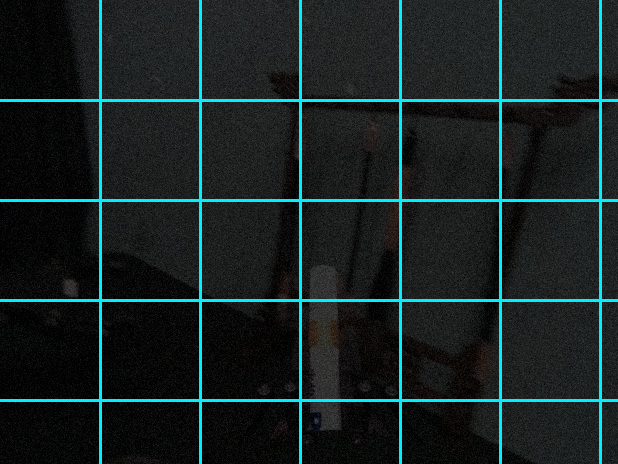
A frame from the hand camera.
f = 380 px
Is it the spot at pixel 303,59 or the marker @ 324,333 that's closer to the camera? Pretty sure it's the marker @ 324,333.
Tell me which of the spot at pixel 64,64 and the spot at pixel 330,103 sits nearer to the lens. The spot at pixel 330,103.
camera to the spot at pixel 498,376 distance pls About 15.4 inches from the camera.
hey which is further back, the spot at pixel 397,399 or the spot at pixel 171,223 The spot at pixel 171,223, I'd say.
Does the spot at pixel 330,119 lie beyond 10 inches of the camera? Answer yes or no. yes
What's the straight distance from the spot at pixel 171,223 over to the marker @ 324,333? Estimated: 24.8 inches.
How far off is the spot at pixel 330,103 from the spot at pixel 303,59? It comes to 5.3 inches.
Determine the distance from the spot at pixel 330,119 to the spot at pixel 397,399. I get 15.7 inches.
